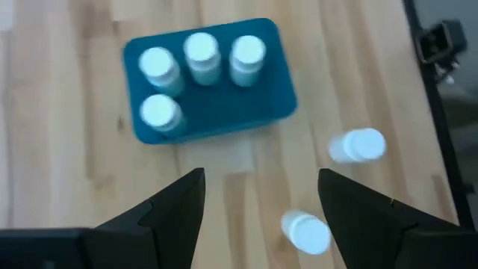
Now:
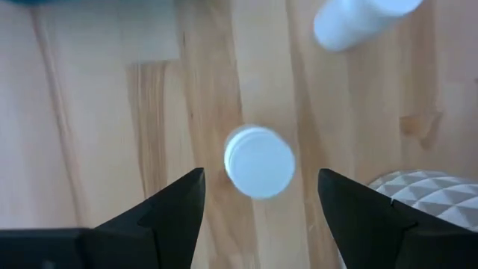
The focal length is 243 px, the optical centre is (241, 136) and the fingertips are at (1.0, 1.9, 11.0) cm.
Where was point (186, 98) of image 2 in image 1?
[257, 192]
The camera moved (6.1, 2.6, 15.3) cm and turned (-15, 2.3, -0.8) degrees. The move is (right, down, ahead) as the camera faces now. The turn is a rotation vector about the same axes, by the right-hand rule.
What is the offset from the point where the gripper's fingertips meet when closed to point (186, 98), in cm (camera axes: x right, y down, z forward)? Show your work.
In image 1: (257, 192)
Lens distortion: small
Corrected for the turn = (257, 192) rotated by (15, -2.3, 0.8) degrees = (247, 128)
Shift in x = 247 - 186 = 61 px
Pixels from centre = 247 - 241 = 6 px
Depth = (focal length × move right - pixels from centre × move ahead) / shift = (243 × 6.1 - 6 × 15.3) / 61 = (1482.3 - 91.8) / 61 = 1390.5 / 61 = 22.8 cm
Right of the camera = (x - centre x) × depth / focal length = (186 - 241) × 22.8 / 243 = -5.2 cm
Down from the camera = (y - centre y) × depth / focal length = (98 - 136) × 22.8 / 243 = -3.6 cm
Offset = (right, down, depth) - fingertips = (-5.2, -3.6, 22.8) - (1.0, 1.9, 11.0) = (-6.2, -5.5, 11.8) cm
Between the fingers? no
